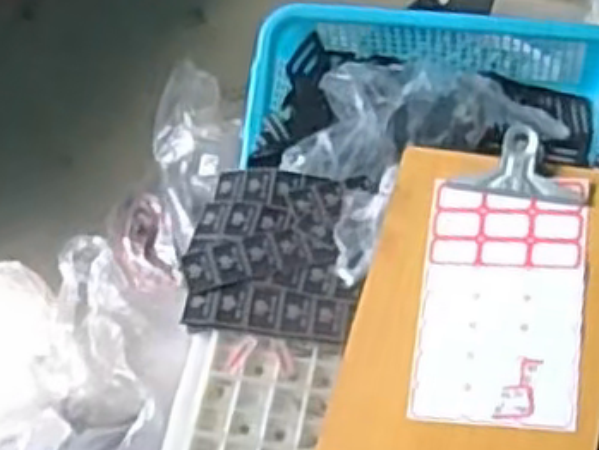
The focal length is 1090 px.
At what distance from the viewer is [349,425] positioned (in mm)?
796

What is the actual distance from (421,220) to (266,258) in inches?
5.20

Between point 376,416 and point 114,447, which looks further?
point 114,447

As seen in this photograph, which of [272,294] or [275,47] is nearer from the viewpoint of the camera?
[272,294]

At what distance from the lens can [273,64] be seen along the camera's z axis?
1137mm

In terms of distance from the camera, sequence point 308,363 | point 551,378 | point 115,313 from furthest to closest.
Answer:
point 115,313 → point 308,363 → point 551,378

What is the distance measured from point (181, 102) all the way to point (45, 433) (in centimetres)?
43.6

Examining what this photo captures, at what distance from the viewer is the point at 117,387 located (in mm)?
898

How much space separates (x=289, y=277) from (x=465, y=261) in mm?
146

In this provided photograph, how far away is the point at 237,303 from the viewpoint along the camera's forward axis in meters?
0.871

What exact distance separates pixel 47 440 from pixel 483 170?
43.7cm

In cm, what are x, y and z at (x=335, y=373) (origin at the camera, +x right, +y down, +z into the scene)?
(2.8, 11.6, 84.2)

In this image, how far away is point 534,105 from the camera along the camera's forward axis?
115.1 centimetres

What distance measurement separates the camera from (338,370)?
2.704 ft

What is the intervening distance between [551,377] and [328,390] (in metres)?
0.172

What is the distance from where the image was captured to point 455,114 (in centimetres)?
112.7

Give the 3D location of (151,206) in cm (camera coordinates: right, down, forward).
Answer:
(-16.0, -1.9, 118.2)

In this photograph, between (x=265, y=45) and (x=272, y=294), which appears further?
(x=265, y=45)

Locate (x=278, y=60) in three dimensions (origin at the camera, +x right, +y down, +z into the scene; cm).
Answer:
(-2.1, -17.0, 113.8)

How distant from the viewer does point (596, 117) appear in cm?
113.4

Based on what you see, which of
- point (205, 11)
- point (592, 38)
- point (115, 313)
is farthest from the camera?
point (205, 11)

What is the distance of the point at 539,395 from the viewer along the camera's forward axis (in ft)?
2.526

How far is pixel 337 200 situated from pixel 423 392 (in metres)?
0.209
